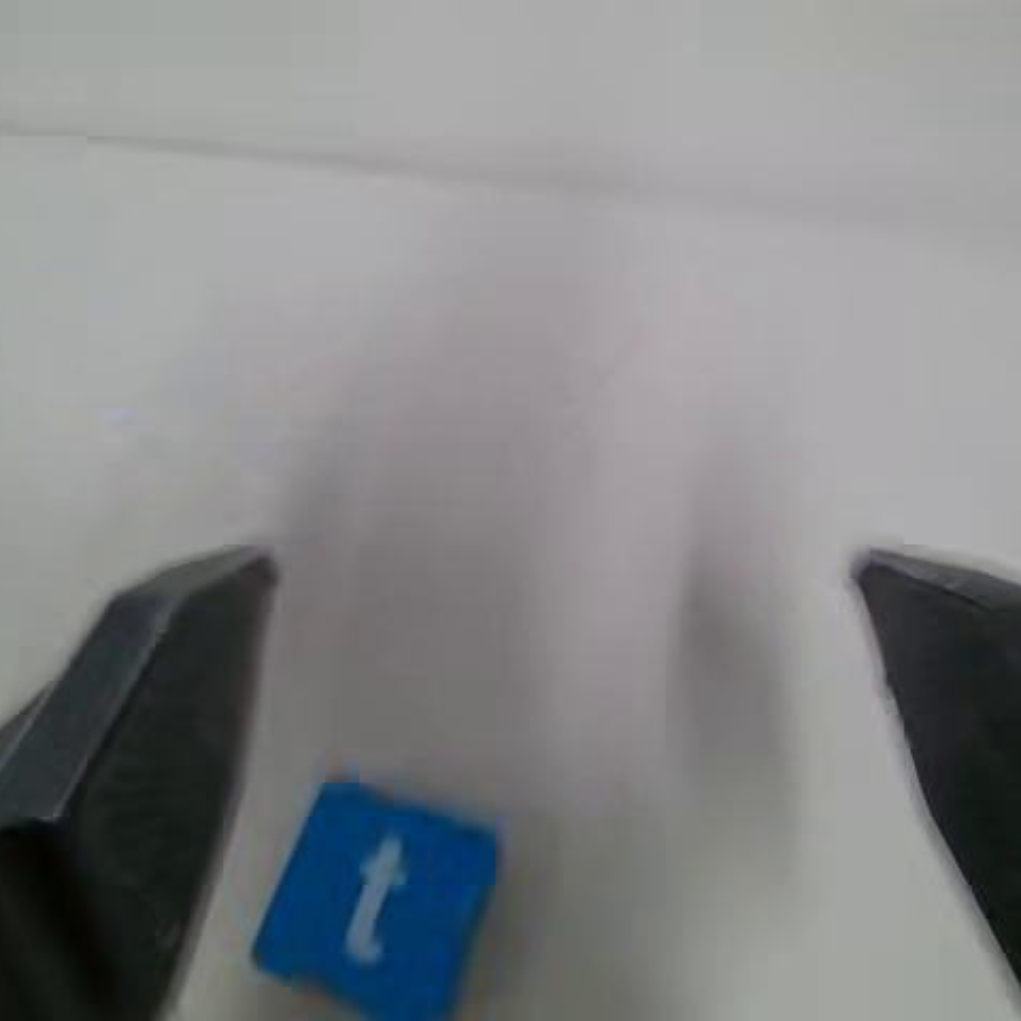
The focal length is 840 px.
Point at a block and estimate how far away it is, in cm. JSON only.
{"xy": [383, 888], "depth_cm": 11.7}
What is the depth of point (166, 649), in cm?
6.8
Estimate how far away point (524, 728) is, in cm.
14.1
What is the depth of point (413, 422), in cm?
17.4
